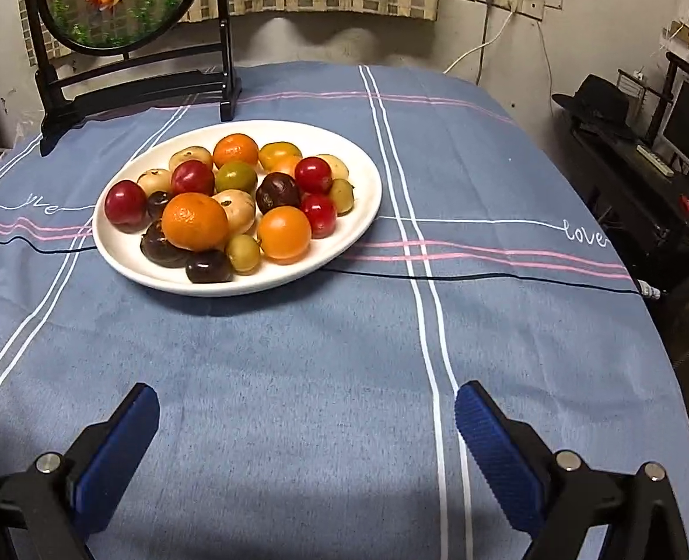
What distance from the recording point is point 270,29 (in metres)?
0.918

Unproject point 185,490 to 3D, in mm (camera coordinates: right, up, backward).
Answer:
(-82, -112, -153)

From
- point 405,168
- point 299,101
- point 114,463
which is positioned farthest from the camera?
point 299,101

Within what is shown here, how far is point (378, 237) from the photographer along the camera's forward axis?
0.945 ft

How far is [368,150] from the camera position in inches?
14.97

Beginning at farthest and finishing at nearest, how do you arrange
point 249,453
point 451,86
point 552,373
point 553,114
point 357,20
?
point 553,114 > point 357,20 > point 451,86 > point 552,373 > point 249,453

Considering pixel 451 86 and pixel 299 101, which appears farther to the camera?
pixel 451 86

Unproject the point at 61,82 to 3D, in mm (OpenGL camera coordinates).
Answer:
(-477, 350, -402)

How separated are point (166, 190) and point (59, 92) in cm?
46.0

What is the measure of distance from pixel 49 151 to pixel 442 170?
60.0 centimetres

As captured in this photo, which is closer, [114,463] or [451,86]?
[114,463]

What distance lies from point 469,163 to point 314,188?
20.0 centimetres

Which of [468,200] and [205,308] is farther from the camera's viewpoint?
[468,200]

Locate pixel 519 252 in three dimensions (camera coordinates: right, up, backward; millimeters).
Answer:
(149, 23, -278)

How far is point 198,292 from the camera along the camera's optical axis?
0.205 m

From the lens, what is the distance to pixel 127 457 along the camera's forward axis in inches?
2.94

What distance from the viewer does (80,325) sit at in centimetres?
21.7

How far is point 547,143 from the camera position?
116.9cm

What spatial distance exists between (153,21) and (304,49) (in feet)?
2.317

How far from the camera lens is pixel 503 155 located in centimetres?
39.3

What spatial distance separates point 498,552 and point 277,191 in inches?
11.03

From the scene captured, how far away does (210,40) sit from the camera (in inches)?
35.50

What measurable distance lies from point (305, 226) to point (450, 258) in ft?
0.375
